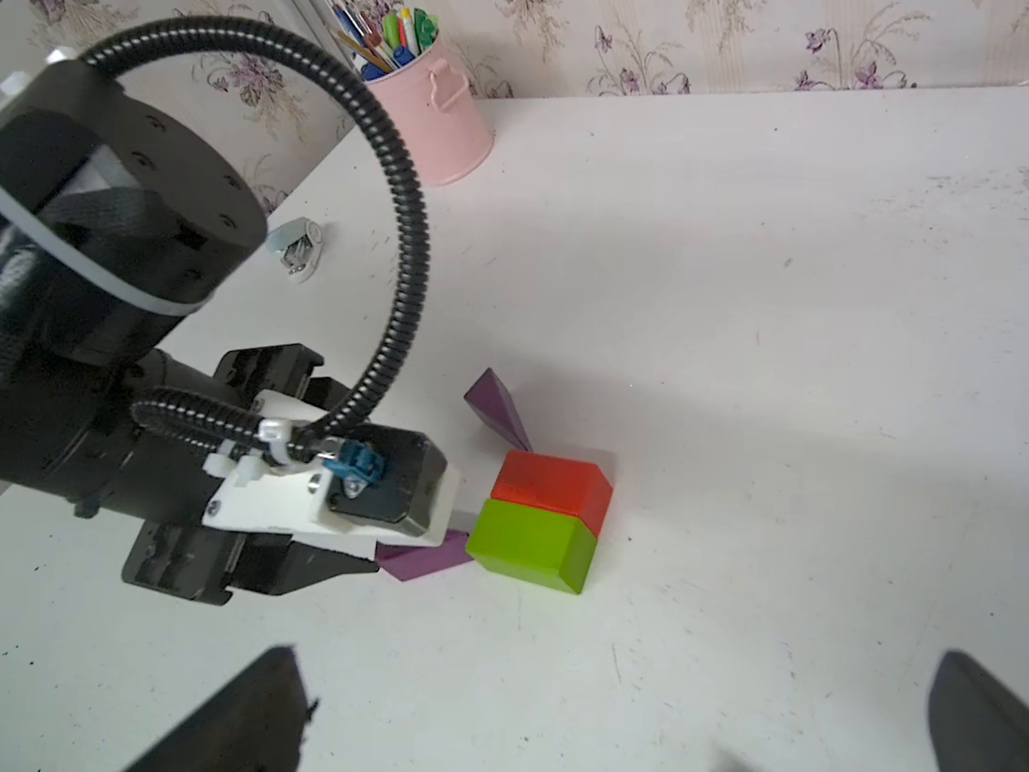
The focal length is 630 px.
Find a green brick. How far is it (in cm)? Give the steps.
Pixel: (529, 544)
Edges: (476, 527), (591, 560)
Size in pixels = √((591 − 476)² + (560 − 527)²) = 120 px
Real size ≈ 6.5 cm
Depth = focal length × real size ÷ size in pixels = 630 × 6.5 ÷ 120 = 34.1 cm
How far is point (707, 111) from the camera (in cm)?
57.9
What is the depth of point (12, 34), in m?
0.589
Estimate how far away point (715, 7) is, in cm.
57.7
